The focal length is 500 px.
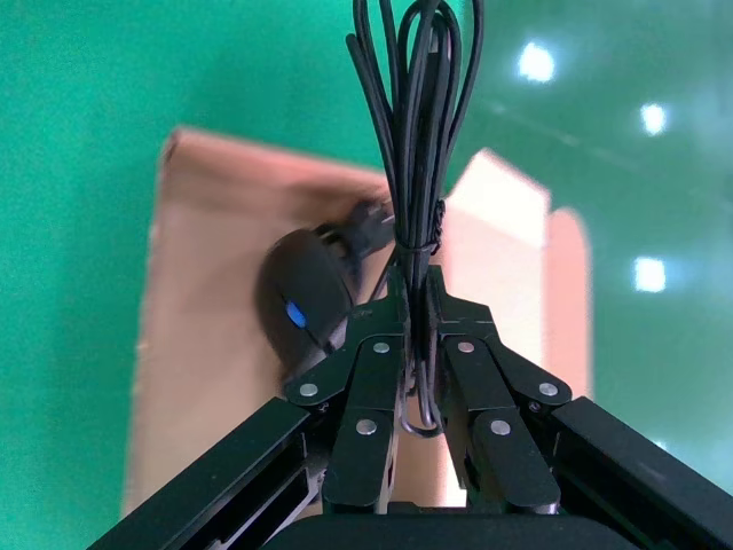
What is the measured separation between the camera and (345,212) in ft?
1.097

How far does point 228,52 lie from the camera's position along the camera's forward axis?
0.315m

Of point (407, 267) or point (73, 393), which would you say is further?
point (73, 393)

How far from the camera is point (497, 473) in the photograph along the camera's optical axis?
79 millimetres

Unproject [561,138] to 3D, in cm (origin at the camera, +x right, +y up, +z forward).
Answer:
(19.1, 13.4, 48.2)

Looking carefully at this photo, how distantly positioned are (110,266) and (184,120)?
3.74 inches

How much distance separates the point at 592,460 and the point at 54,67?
0.307 metres

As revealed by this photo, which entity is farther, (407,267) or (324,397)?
(407,267)

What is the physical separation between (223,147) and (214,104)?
1.98 inches

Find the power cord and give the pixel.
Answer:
(414, 126)

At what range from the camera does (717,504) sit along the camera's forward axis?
0.073 meters

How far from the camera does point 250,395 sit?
0.297 m

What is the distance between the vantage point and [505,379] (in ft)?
0.345

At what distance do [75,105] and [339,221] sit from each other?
15.9cm

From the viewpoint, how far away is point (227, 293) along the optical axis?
29.8 centimetres

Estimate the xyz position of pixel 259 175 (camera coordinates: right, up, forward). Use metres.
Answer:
(-0.064, 0.059, 0.301)

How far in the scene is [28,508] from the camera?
0.794ft

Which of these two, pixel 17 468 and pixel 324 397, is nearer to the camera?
pixel 324 397
